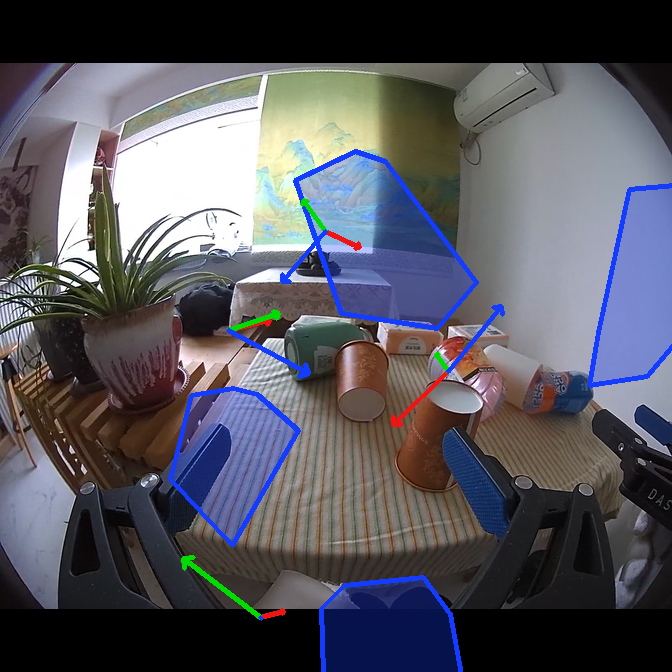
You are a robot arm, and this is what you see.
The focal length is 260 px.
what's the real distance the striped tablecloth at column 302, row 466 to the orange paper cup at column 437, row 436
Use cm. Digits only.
12.8

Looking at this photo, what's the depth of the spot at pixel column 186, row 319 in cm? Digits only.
134.7

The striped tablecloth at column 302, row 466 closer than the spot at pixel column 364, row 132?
Yes.

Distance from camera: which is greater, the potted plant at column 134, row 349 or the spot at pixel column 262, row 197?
spot at pixel column 262, row 197

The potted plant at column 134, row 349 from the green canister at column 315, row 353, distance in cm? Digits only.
24.1

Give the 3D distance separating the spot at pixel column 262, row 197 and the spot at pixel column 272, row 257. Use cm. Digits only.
46.1

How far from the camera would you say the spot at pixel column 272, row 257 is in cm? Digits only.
172.0

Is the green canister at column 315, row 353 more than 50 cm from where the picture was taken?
No.

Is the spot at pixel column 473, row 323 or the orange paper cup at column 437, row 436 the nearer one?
orange paper cup at column 437, row 436

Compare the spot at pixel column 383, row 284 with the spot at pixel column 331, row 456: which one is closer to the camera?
spot at pixel column 331, row 456

